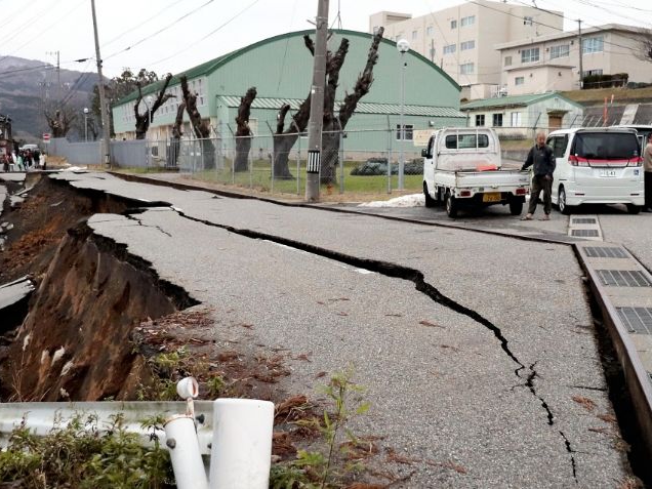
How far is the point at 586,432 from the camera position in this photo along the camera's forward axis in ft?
12.7

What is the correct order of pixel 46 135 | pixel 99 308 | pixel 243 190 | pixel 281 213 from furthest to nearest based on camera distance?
pixel 46 135, pixel 243 190, pixel 281 213, pixel 99 308

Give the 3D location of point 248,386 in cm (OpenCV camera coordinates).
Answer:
(-51, 94, 466)

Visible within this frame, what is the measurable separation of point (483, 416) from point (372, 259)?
18.1ft

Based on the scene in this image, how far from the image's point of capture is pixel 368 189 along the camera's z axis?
82.3 feet

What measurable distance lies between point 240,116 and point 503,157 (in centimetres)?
1388

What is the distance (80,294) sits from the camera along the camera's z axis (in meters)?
11.3

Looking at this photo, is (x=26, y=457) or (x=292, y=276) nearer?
(x=26, y=457)

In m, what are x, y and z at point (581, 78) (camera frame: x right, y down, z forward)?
(23.59, -15.32, 64.86)

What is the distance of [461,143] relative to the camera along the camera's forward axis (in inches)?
672

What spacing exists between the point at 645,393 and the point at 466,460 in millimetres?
1376

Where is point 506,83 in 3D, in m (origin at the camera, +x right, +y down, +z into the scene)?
(18.65, -16.58, 72.53)

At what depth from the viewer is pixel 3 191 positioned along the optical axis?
37.9 metres

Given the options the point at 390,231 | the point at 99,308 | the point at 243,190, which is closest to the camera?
the point at 99,308

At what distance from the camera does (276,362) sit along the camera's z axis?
16.9ft

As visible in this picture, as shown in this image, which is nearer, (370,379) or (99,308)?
(370,379)

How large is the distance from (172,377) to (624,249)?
7794mm

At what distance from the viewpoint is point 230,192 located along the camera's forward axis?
24718 mm

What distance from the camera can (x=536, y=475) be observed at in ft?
11.1

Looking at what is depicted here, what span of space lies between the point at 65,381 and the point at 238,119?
28.9 metres

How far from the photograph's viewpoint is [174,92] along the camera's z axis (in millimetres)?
60710

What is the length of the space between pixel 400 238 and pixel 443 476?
28.9ft

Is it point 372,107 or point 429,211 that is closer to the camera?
point 429,211
